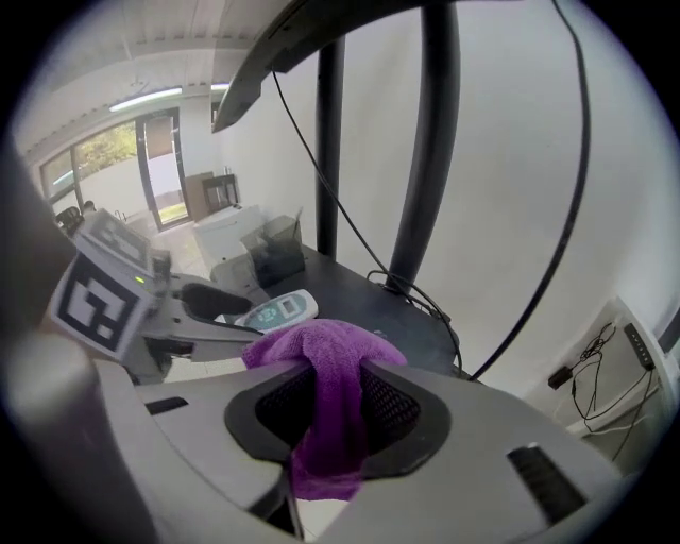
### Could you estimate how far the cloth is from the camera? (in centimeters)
Around 8.9cm

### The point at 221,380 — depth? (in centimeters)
Around 5.3cm

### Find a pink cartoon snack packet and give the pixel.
The camera can't see the pink cartoon snack packet from here.

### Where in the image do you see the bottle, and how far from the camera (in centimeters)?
There isn't a bottle in this view.

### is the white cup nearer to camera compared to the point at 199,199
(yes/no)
The camera can't see the white cup from here.

